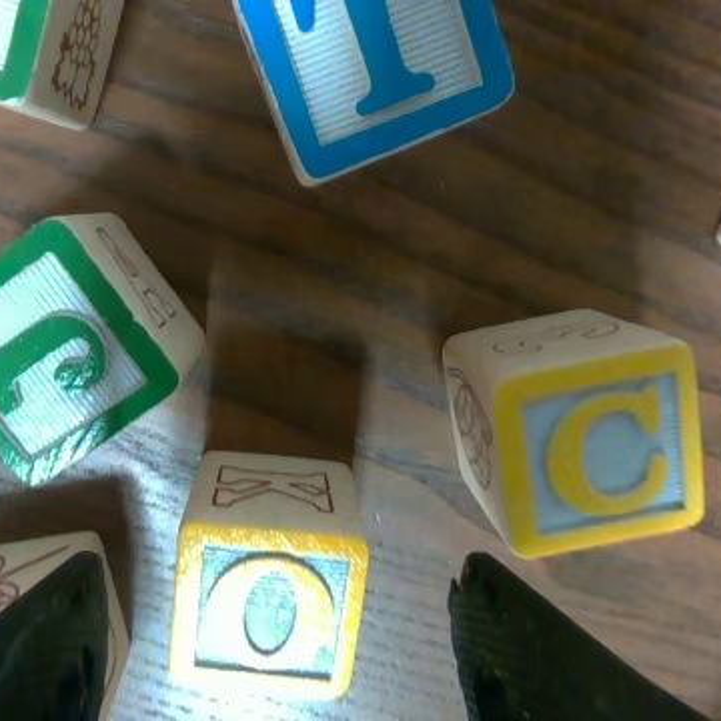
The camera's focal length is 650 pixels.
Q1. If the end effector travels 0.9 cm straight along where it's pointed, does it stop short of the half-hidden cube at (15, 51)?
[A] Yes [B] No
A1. A

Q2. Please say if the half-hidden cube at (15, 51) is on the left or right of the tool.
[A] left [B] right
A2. A

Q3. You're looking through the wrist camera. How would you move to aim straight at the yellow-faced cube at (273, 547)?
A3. 0.1 cm to the right and 0.4 cm up.

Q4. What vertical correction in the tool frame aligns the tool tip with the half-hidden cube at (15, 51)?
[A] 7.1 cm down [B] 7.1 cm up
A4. B

